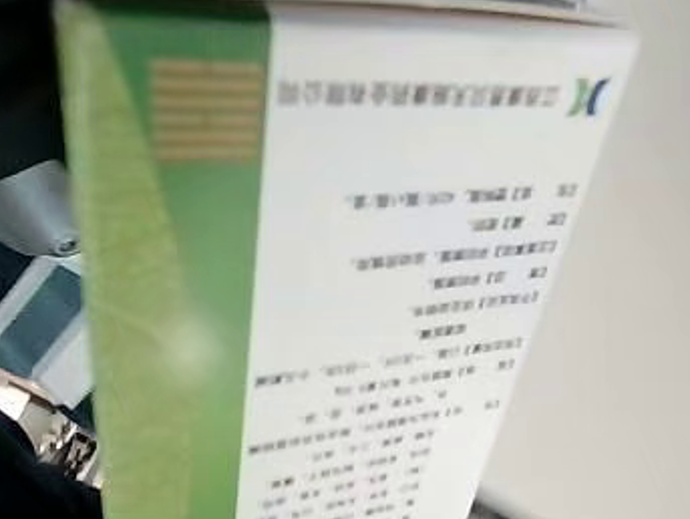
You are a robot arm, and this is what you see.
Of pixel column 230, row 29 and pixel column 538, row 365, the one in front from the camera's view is pixel column 230, row 29.
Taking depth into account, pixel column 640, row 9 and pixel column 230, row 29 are 56 cm apart.
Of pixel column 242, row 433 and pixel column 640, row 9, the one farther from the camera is pixel column 640, row 9.
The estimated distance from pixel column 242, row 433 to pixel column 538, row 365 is 67 cm.
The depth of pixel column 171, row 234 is 5 cm.
